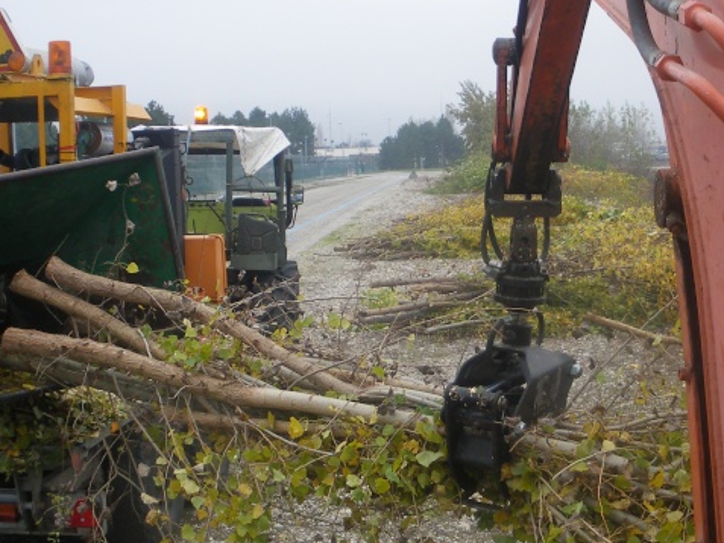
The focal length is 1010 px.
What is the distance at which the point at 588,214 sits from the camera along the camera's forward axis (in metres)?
17.4

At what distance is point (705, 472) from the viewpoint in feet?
6.92

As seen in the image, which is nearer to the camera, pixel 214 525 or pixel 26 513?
pixel 214 525

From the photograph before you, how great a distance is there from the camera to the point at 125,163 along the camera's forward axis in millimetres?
5565

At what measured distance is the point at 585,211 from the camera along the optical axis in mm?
17741

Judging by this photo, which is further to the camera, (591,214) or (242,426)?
(591,214)

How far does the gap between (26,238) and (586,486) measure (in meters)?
3.37

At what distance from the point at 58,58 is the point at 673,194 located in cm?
561

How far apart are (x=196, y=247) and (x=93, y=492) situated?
2.50m

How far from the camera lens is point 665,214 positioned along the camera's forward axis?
7.17 ft

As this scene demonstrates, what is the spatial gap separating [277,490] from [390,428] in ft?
1.86

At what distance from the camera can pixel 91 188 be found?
219 inches

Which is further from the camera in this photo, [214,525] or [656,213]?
[214,525]

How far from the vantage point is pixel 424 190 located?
4928cm

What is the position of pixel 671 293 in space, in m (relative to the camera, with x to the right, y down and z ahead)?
(3.20, 0.23, 10.24)

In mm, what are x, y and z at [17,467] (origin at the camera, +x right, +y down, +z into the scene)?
(-1682, 961, 5084)

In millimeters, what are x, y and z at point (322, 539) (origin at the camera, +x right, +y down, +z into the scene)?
(-228, 1569, 5968)

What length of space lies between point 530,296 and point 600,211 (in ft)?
44.1

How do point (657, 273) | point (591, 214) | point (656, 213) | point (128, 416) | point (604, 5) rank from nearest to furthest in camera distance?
point (656, 213) < point (604, 5) < point (128, 416) < point (657, 273) < point (591, 214)

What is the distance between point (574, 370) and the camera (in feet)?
13.3

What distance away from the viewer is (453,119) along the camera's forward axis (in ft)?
162

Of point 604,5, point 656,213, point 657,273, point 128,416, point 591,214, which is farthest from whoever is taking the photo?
point 591,214

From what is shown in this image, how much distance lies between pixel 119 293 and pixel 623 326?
250cm
